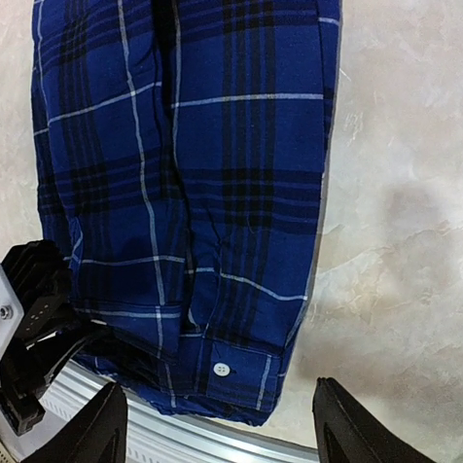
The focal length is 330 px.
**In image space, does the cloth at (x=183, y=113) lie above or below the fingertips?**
The cloth at (x=183, y=113) appears above the fingertips in the camera image.

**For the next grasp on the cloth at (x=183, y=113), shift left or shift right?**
Looks like left.

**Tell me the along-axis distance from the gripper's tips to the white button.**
11.1 cm ahead.

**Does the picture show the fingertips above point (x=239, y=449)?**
Yes.

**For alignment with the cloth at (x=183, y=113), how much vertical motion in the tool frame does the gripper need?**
Go 6.8 cm up.

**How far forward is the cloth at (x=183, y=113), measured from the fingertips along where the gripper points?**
16.0 cm more.

